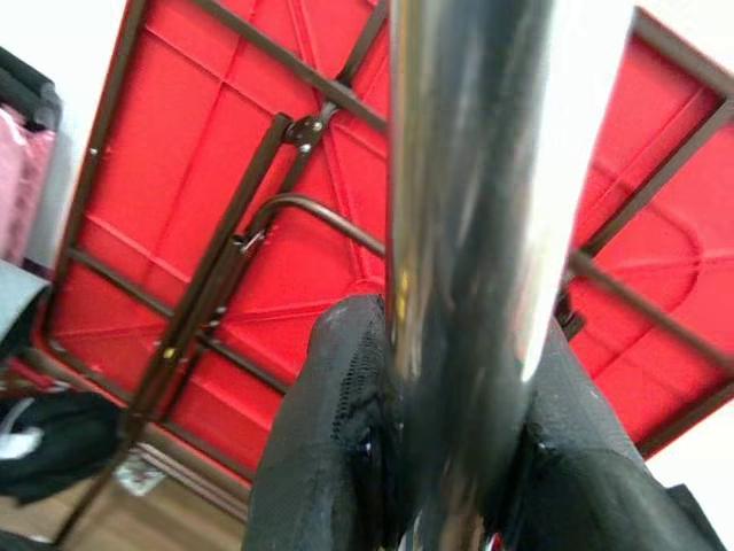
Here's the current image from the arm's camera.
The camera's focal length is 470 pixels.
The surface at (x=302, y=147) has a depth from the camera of 0.547m.
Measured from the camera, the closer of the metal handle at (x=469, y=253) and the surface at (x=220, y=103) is the metal handle at (x=469, y=253).
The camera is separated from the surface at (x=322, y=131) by 0.547m.
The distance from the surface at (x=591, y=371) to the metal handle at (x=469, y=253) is 0.638m.
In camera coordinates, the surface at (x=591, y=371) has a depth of 0.613m.
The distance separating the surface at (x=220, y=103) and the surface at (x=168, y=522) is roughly 0.785m.
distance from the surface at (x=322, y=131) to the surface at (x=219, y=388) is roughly 0.443m
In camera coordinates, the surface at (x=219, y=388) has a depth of 0.744m.
